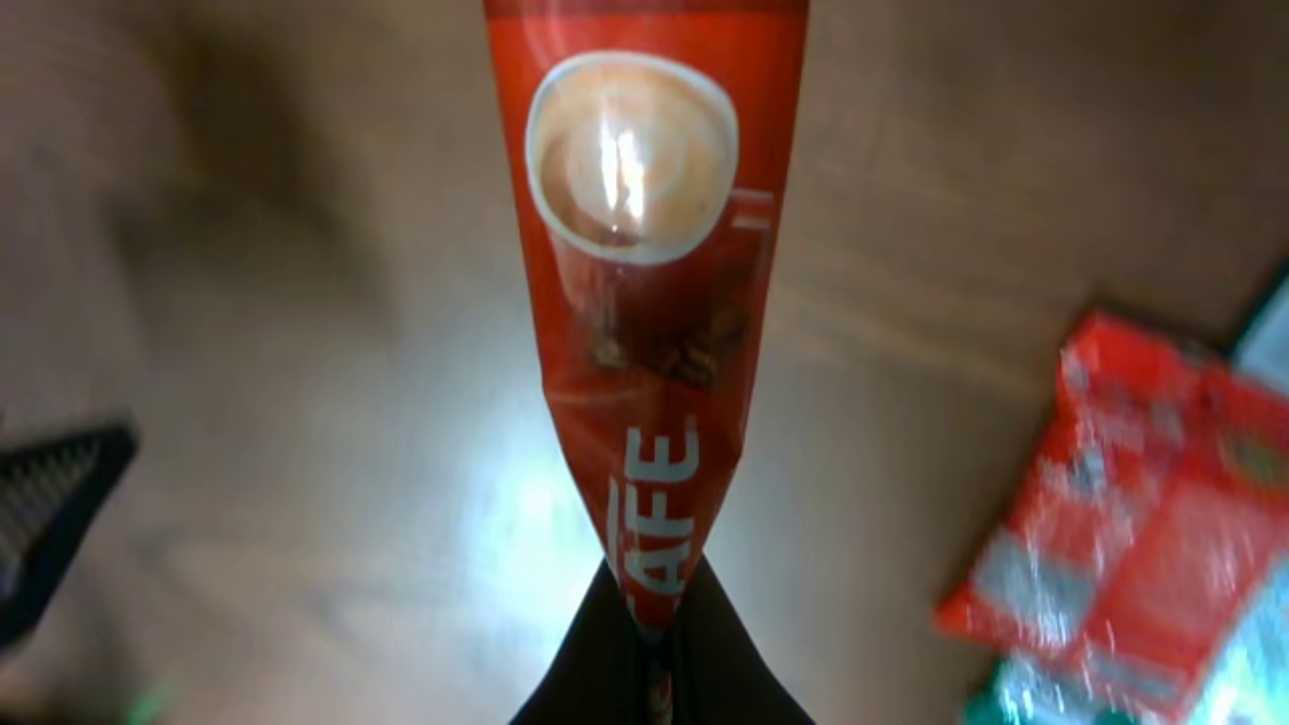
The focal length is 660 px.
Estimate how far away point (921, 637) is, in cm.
33.7
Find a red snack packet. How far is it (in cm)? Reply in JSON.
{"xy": [1138, 542], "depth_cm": 27.3}
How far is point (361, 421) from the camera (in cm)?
35.5
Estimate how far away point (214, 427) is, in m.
0.37
